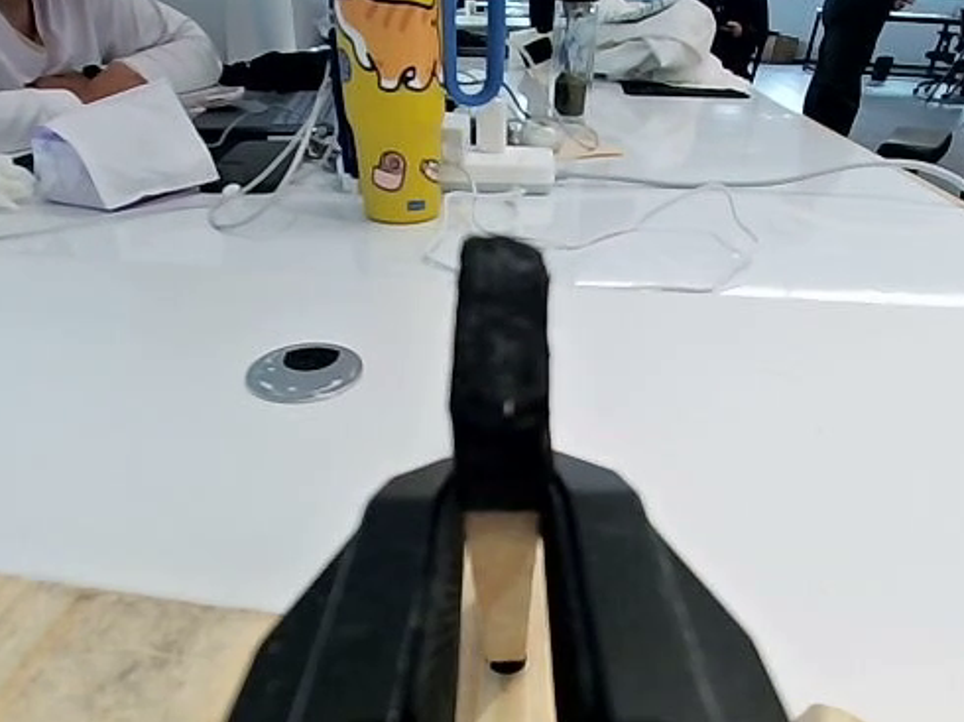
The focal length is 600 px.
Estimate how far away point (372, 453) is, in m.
0.26
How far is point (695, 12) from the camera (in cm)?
117.4
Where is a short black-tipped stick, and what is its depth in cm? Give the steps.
Position in the image: (500, 378)
Edge pixels: (455, 456), (550, 455)
Size in pixels = sqrt((550 - 455)^2 + (456 - 455)^2) = 95 px
Actual size ≈ 1.3 cm
Distance = focal length * actual size / size in pixels = 600 * 1.3 / 95 = 8.2 cm
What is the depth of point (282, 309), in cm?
37.8
